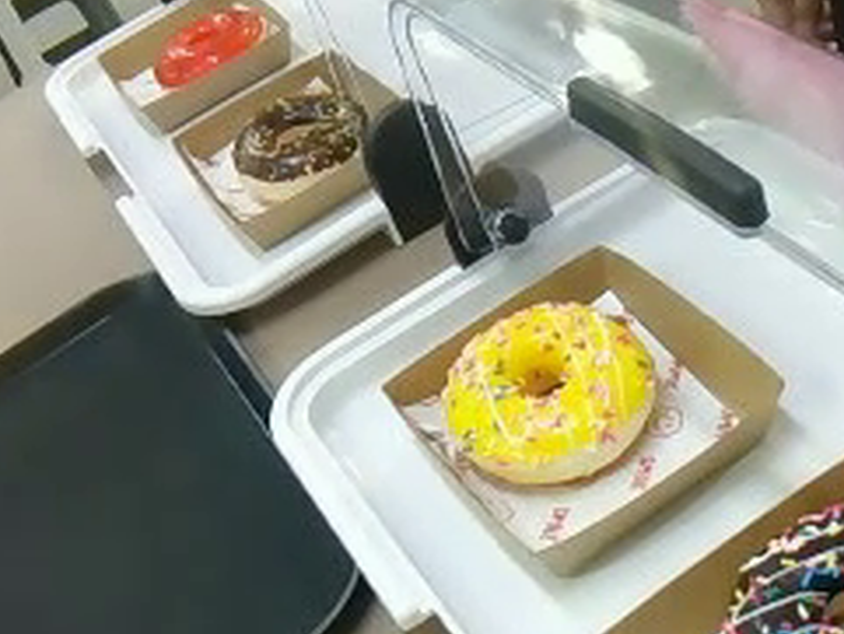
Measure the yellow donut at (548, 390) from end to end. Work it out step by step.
Actual span ≈ 9.2 cm
Edge pixels: (446, 395), (653, 395)
Apparent span = 653 - 446 = 207 px
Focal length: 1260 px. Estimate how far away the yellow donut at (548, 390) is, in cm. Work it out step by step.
Depth = focal length · actual span / apparent span = 1260 · 9.2 / 207 = 56.0 cm
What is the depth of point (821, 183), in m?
0.364
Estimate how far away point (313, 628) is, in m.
0.522
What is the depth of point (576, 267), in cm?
60.7
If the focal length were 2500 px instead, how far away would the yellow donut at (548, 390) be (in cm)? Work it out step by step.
Depth = focal length · actual span / apparent span = 2500 · 9.2 / 207 = 111.1 cm
